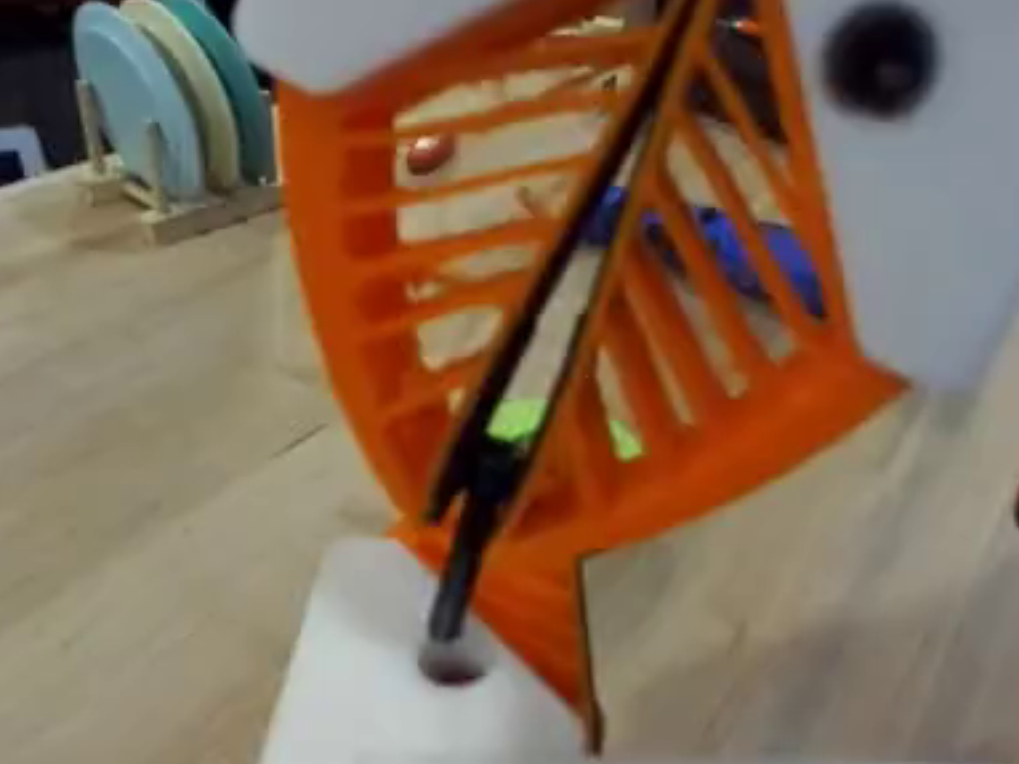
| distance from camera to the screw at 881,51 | 11 cm |
